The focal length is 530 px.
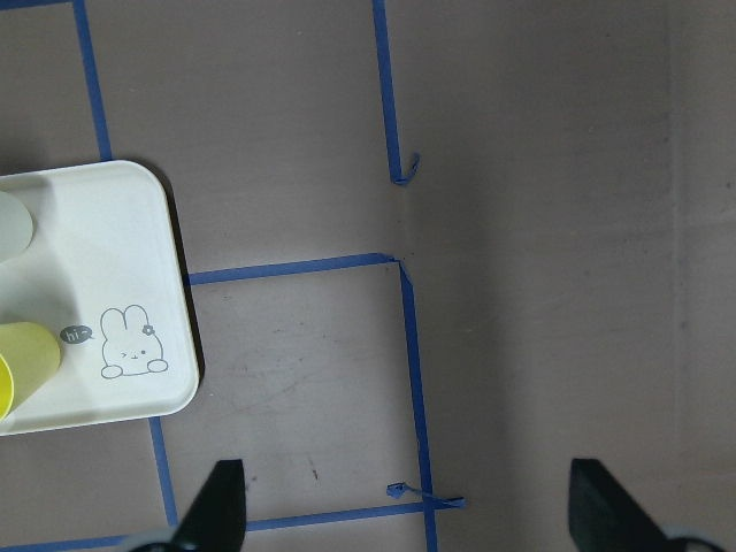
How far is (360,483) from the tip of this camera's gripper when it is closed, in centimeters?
36.5

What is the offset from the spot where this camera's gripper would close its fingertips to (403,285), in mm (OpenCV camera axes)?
(16, -51, 310)

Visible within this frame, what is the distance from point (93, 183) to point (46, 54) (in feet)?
0.356

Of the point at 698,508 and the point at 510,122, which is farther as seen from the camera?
the point at 698,508

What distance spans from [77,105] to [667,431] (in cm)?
59.6

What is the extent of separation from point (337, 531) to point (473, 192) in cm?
34.0

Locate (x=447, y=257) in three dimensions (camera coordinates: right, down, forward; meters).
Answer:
(0.067, -0.019, 0.467)

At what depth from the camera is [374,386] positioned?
48.4 centimetres

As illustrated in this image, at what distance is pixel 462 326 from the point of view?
18.77 inches

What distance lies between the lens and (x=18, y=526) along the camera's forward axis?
0.499 m

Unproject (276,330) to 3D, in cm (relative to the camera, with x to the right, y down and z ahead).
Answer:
(-8.4, 4.6, 47.5)

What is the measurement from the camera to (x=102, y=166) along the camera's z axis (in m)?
0.444

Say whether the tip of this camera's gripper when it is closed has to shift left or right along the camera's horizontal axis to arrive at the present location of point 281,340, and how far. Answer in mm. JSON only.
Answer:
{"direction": "left", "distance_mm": 93}

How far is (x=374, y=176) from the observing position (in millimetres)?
455

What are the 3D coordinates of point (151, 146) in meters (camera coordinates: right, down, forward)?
(-0.184, -0.111, 0.447)

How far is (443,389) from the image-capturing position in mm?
486

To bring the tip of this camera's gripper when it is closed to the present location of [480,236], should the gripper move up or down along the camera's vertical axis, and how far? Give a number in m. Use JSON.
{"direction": "up", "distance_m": 0.094}

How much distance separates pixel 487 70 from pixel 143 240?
0.324 metres

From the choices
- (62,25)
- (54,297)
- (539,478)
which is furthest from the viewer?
(539,478)

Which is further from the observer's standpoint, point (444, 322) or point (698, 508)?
point (698, 508)

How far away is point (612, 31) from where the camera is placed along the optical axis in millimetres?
440

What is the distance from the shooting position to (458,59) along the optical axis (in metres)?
0.440

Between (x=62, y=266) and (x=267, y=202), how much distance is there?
186 millimetres

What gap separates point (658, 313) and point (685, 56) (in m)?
0.220

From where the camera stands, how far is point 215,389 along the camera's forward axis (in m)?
0.482

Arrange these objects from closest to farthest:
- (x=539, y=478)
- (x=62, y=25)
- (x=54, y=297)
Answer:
(x=62, y=25) → (x=54, y=297) → (x=539, y=478)

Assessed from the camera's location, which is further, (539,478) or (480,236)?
(539,478)
